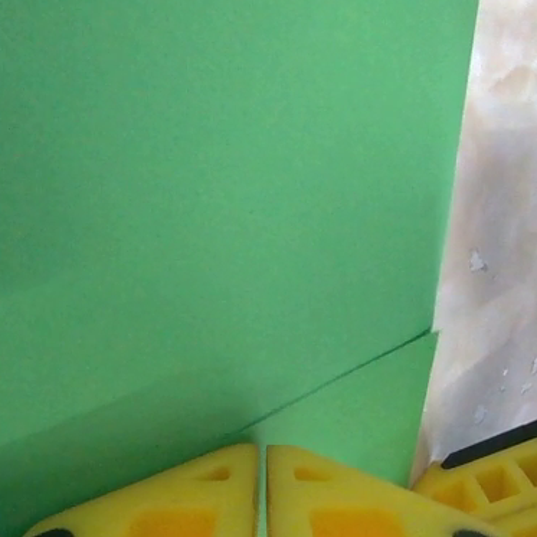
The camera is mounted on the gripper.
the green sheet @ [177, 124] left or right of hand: left
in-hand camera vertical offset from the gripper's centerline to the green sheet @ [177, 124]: up 5.6 centimeters
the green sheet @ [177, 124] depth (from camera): 7.2 centimeters
